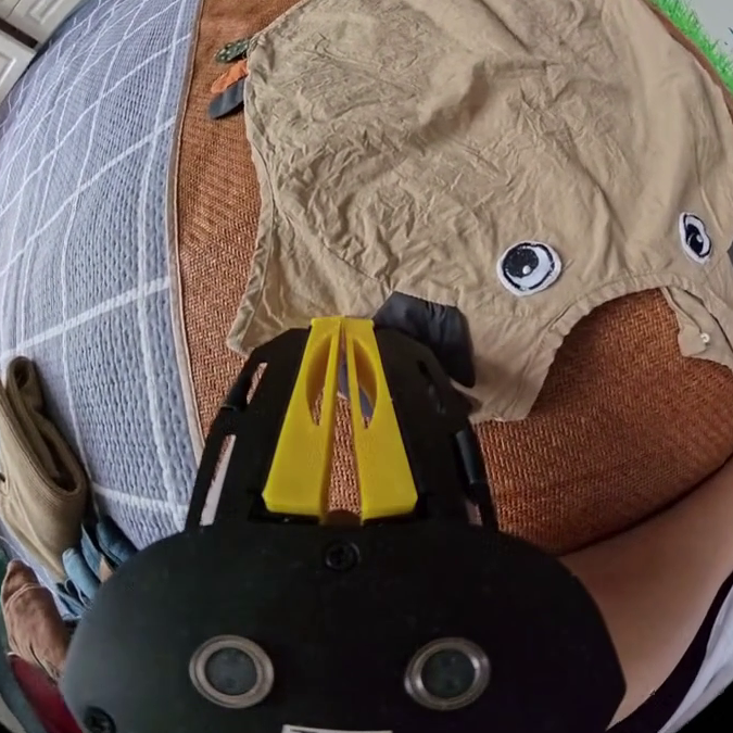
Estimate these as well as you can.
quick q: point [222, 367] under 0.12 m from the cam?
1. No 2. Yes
1

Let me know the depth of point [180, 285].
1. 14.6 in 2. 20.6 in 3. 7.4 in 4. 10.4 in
4

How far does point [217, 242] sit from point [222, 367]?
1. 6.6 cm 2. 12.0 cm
2

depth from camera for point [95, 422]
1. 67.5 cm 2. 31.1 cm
2

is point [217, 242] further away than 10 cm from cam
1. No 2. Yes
2

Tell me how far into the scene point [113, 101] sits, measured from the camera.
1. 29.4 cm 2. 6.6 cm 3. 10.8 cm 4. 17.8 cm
1

